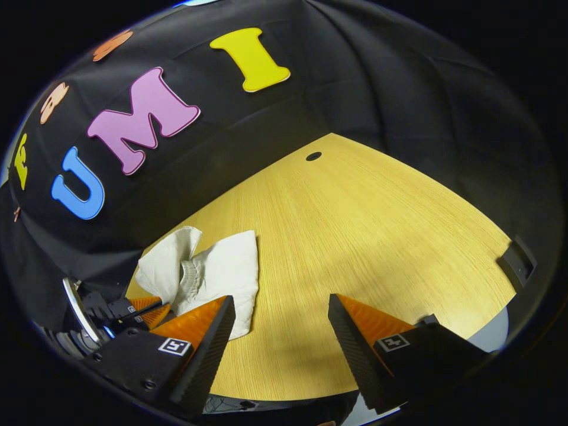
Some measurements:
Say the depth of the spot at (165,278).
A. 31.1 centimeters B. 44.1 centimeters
A
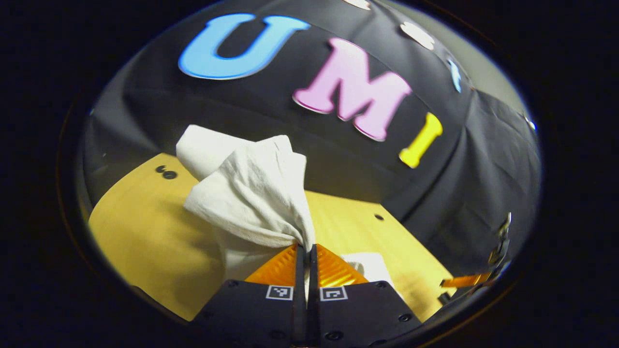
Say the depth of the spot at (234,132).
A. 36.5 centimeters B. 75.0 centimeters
A
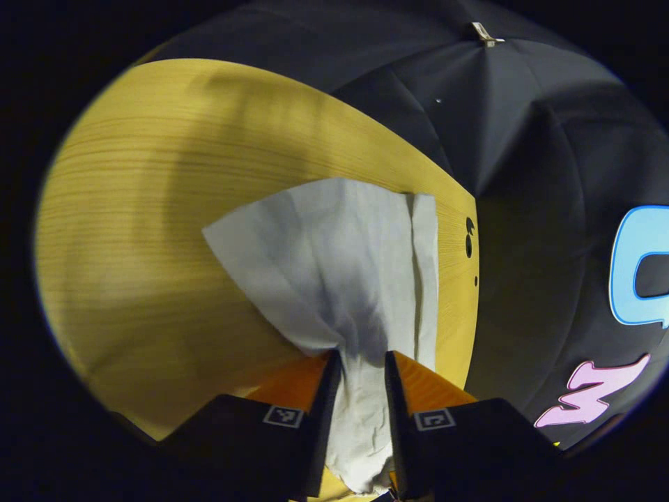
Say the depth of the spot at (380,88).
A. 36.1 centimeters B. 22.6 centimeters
A
